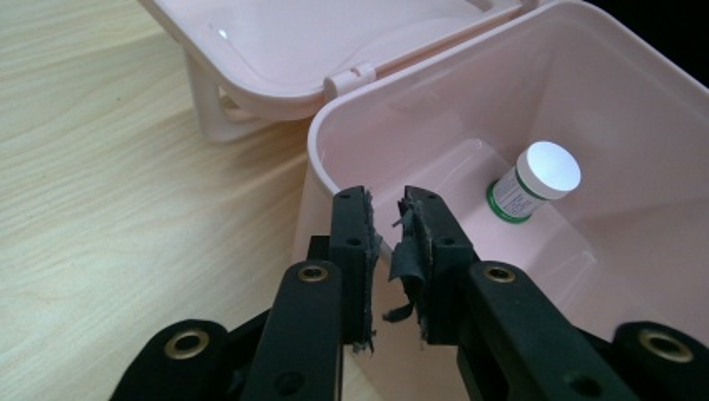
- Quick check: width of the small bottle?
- 3.1 cm
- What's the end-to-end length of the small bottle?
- 6.3 cm
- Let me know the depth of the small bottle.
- 23.2 cm
